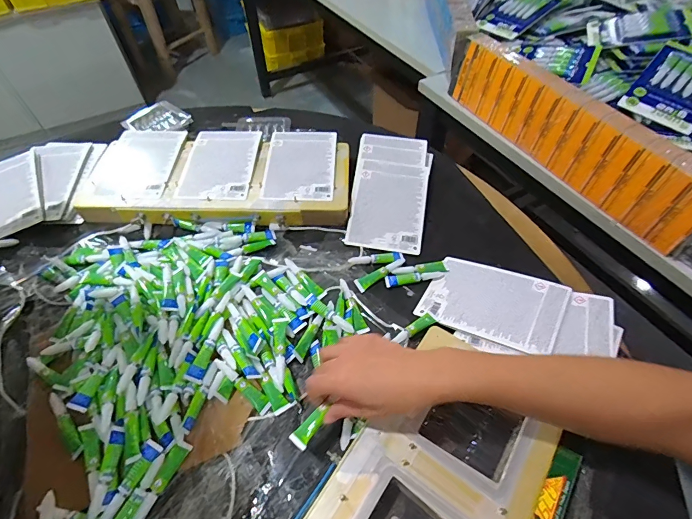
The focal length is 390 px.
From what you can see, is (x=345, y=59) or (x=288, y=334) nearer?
(x=288, y=334)

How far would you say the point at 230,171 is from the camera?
635 millimetres

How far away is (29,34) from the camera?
176.1 cm

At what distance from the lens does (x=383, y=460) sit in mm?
384

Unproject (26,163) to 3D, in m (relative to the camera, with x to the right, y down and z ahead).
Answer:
(-0.547, -0.164, 0.663)

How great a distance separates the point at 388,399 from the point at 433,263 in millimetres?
264

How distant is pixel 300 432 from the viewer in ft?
1.280

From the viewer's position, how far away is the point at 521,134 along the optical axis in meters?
0.714

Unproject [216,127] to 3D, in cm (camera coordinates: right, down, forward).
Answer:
(-26.1, -26.6, 78.1)

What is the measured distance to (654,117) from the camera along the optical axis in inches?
24.91

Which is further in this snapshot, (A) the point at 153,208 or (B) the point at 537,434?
(A) the point at 153,208

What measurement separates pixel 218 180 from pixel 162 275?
0.609ft

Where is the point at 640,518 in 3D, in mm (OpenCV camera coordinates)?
(293, 257, 385)

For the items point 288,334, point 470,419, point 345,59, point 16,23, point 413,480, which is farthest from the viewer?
point 345,59

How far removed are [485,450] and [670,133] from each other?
0.586m

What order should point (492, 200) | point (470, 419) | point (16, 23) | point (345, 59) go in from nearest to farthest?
1. point (470, 419)
2. point (492, 200)
3. point (16, 23)
4. point (345, 59)

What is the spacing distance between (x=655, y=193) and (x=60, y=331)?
83.1cm

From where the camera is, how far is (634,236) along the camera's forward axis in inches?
23.42

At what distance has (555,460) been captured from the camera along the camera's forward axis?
1.264 feet

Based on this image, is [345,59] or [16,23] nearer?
[16,23]

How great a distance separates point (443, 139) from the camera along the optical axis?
95.9 centimetres

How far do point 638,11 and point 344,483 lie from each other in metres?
1.017

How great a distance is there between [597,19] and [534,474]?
0.913 metres
